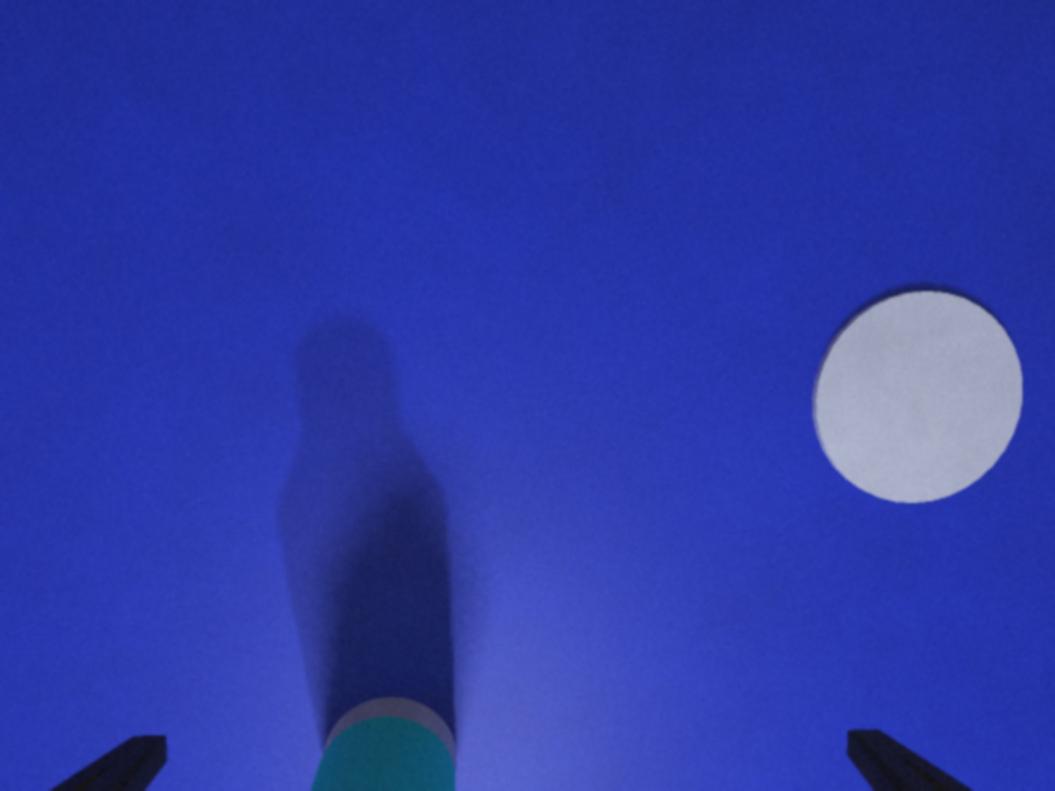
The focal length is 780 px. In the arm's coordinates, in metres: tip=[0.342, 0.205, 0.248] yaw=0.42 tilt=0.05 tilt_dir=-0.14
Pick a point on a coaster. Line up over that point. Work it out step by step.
Coaster: at (917, 396)
Going straight down, the gripper lands at: (489, 451)
Gap right in the picture ≈ 0.179 m
Gap up in the picture ≈ 0.022 m
Picture right, in the arm's axes = (cos(yaw), sin(yaw)) = (cos(0.42), sin(0.42)) = (0.913, 0.408)
Picture up, in the arm's axes = (-sin(yaw), cos(yaw)) = (-0.408, 0.913)
Move = gap right · picture right + gap up · picture up = 0.179 · (0.913, 0.408) + 0.022 · (-0.408, 0.913) = (0.154, 0.093) m
New position = tip + move = (0.342, 0.205) + (0.154, 0.093) = (0.496, 0.298) m
Distance to move = √(0.154² + 0.093²) = 0.180 m
Lined up to begin with (within 0.02 m)? 0.180 ≥ 0.02, so no
